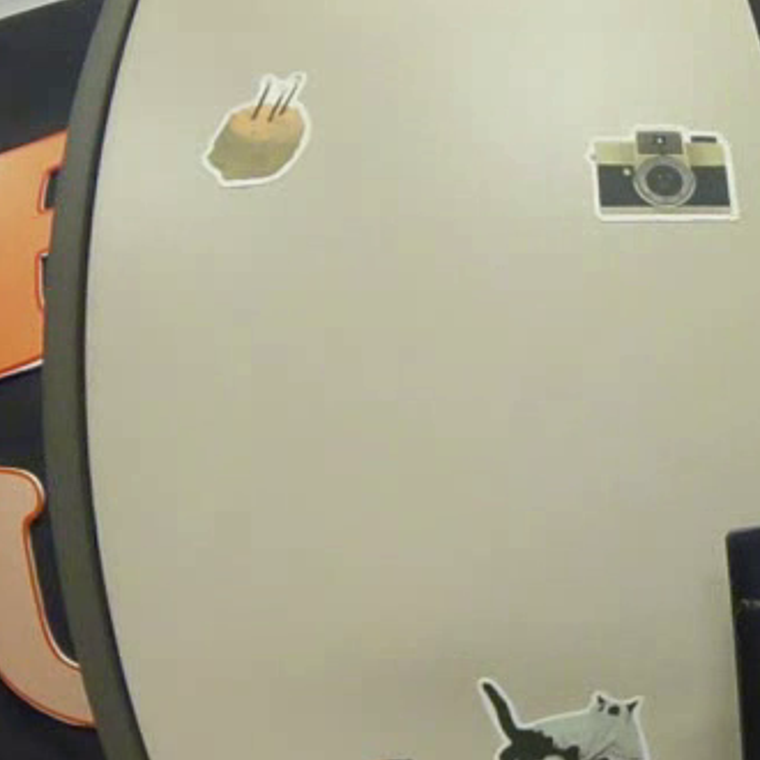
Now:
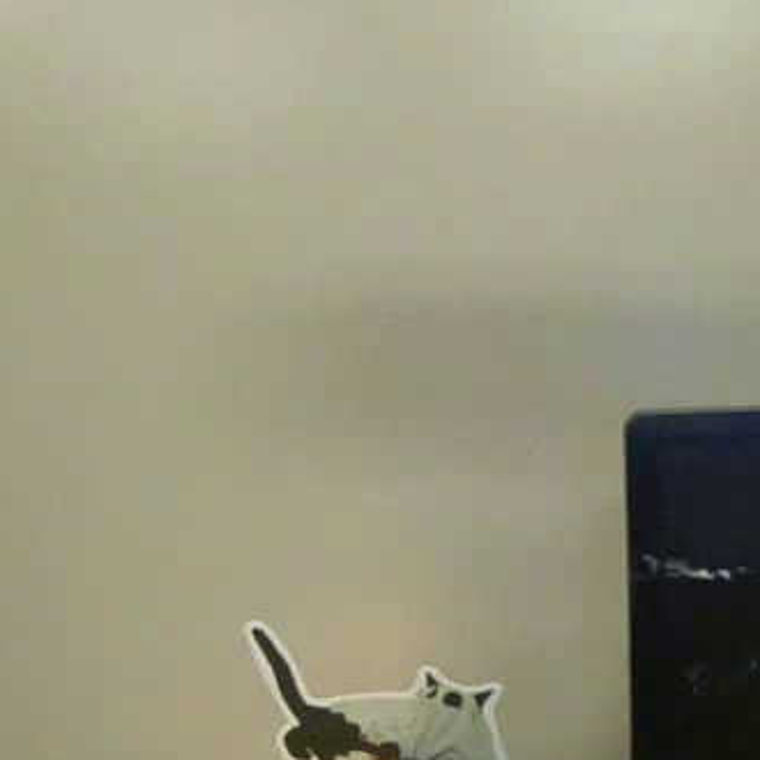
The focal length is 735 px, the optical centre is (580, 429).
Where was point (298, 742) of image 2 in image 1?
[509, 756]
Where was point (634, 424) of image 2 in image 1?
[731, 534]
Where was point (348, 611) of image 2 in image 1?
[546, 660]
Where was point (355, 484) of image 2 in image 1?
[551, 581]
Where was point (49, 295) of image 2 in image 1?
[308, 468]
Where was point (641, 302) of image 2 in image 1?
[709, 464]
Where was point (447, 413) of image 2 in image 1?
[605, 535]
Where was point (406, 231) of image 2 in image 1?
[572, 429]
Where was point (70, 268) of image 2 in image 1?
[325, 449]
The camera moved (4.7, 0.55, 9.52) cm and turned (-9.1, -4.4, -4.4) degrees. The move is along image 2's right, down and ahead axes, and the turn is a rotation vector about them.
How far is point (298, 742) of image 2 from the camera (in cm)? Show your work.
Match in image 1: (509, 756)
Lens distortion: too large to triangulate
Depth ≈ 14.0 cm
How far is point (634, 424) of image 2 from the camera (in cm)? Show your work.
Match in image 1: (731, 534)
Lens distortion: too large to triangulate
Depth ≈ 9.7 cm
